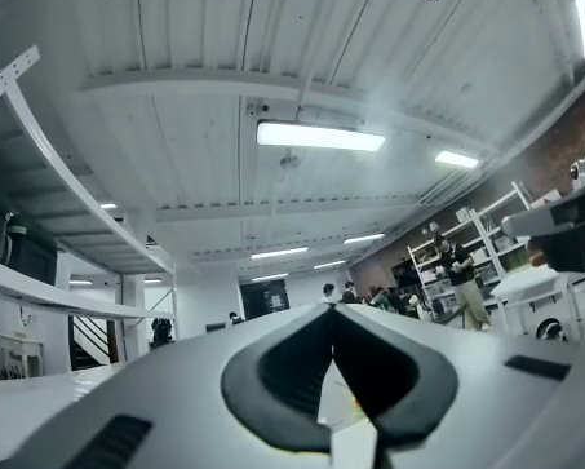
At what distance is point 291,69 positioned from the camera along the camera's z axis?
1.21 meters

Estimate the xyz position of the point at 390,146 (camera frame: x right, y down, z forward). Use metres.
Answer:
(1.298, -1.171, 2.227)

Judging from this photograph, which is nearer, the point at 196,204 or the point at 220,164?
the point at 220,164

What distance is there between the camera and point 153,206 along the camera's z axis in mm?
2464

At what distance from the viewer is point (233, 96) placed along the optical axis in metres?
1.37

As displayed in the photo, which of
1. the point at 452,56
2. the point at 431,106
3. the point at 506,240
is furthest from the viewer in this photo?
the point at 506,240

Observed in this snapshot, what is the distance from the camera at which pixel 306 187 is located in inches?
112.20

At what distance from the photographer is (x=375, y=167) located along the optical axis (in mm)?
2621

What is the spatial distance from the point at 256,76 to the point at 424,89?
1685mm

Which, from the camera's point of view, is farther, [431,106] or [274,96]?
[431,106]

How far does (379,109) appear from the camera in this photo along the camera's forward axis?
140.7cm

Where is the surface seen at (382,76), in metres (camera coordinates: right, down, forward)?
(0.774, -1.415, 1.290)

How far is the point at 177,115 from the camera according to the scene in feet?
4.66

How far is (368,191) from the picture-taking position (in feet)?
10.85

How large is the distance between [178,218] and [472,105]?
4.31 m

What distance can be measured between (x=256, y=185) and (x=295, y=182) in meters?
0.54

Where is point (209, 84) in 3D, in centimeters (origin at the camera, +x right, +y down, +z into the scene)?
(-59.1, -96.9, 105.7)

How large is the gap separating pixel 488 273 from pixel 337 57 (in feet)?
14.16

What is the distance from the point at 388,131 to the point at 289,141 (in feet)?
4.46

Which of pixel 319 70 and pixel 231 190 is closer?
pixel 319 70

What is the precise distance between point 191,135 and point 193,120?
16.8cm

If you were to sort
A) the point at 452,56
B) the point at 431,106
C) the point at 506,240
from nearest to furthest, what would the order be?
the point at 452,56, the point at 431,106, the point at 506,240

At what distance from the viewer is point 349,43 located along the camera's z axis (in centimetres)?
101.9
